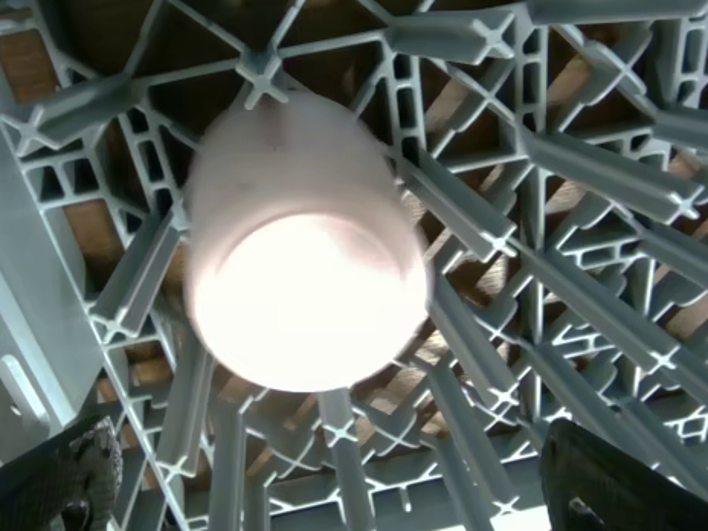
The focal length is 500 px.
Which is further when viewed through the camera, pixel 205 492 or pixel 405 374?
pixel 205 492

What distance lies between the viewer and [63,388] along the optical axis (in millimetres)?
179

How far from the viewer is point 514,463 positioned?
11.26 inches

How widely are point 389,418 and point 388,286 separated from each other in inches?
6.09

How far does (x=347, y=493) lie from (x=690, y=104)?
235 millimetres

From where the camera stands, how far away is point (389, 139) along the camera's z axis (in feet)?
0.647

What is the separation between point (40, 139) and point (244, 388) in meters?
0.166

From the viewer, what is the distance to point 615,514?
2.93 inches

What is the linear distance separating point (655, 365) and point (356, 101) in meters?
0.135

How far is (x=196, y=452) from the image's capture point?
155 mm

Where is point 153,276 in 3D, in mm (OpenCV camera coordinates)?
(-61, 3, 148)

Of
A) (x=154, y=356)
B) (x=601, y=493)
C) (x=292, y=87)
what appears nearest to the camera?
(x=601, y=493)

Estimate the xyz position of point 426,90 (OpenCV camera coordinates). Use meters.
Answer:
(0.028, -0.069, 0.197)

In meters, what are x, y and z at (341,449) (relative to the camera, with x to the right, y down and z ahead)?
(-0.007, 0.098, 0.266)

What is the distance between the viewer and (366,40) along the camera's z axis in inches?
7.00

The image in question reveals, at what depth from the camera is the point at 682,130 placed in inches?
7.88

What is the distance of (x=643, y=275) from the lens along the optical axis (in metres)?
0.243

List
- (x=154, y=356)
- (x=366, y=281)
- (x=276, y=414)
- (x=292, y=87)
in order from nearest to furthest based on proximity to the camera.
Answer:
(x=366, y=281), (x=292, y=87), (x=154, y=356), (x=276, y=414)

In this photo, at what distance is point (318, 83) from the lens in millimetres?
191

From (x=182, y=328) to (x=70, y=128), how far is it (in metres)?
0.119

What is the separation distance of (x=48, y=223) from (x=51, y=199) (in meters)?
0.011

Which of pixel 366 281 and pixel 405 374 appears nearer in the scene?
pixel 366 281

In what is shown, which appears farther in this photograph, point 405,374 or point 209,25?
point 405,374
